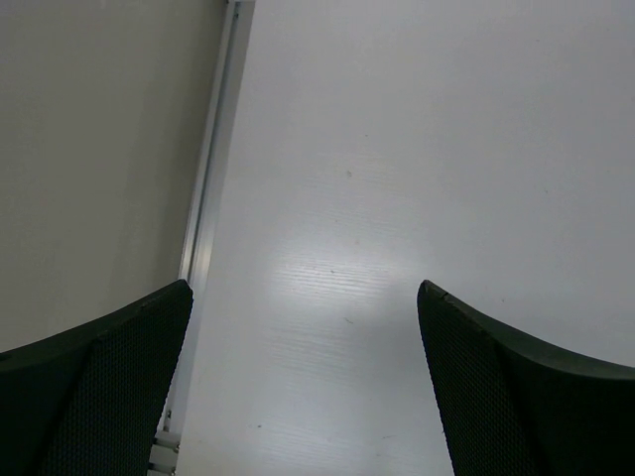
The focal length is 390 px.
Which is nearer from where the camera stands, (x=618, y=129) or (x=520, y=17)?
(x=618, y=129)

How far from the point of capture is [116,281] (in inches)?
19.24

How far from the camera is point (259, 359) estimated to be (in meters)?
0.45

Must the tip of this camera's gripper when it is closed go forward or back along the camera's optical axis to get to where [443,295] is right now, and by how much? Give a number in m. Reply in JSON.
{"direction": "back", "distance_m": 0.026}

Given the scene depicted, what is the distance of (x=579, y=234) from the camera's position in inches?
15.92

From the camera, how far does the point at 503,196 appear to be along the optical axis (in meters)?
0.42

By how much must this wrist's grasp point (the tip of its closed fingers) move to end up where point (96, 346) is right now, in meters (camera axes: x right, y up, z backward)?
(-0.043, -0.007, 0.064)

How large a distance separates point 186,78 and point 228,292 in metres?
0.28

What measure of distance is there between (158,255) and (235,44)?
0.30 m

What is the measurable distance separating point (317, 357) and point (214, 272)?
159mm

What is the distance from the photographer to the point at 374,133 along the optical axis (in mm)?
459

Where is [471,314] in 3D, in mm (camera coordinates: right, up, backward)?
(42, -20, -106)

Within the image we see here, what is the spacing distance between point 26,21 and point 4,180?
5.75 inches

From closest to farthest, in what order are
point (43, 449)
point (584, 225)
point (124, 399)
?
point (43, 449)
point (124, 399)
point (584, 225)

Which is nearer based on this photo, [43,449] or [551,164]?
[43,449]

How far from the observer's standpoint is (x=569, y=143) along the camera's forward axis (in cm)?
41.9

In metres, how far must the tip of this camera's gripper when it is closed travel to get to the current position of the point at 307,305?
0.30

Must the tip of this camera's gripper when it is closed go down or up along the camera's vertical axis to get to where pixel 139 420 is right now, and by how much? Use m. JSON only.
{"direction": "down", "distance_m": 0.032}

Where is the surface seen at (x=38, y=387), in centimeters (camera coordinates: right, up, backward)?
(-4.9, -2.5, -6.7)

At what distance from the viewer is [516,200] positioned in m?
0.42

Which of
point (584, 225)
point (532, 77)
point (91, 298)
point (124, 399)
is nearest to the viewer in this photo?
point (124, 399)

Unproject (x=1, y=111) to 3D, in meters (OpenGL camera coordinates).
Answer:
(-0.285, 0.117, -0.347)

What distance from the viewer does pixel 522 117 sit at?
431 millimetres

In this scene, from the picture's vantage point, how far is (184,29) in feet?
1.59

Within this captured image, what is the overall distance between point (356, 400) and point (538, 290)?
0.737 feet

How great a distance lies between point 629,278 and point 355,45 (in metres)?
0.40

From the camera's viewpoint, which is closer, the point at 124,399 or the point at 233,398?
the point at 124,399
